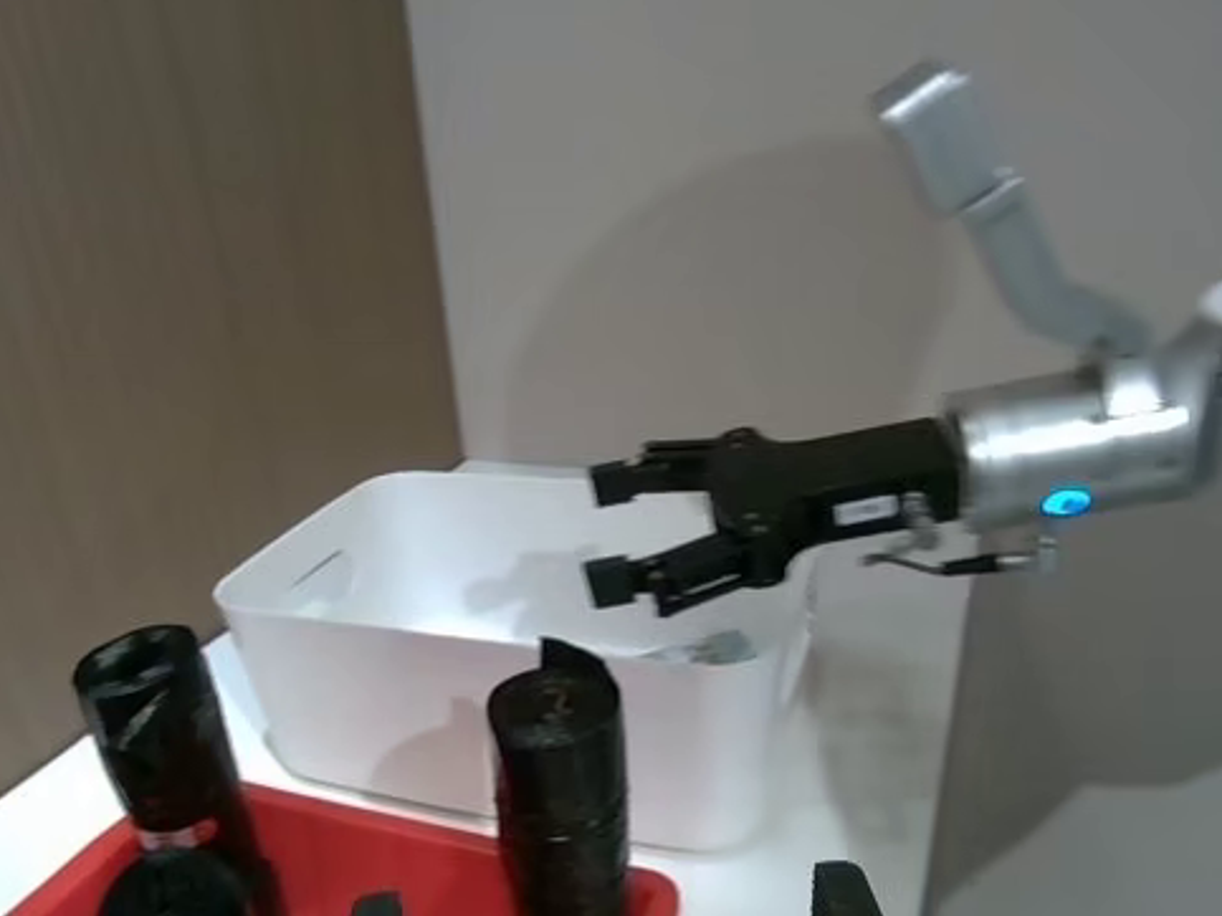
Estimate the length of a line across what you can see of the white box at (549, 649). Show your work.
Real size ≈ 29.8 cm
Endpoints: (216, 591), (789, 691)
Apparent size = √((789 − 216)² + (691 − 591)²) = 582 px
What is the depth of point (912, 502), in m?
0.375
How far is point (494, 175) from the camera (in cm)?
88.6
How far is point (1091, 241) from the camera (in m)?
0.739
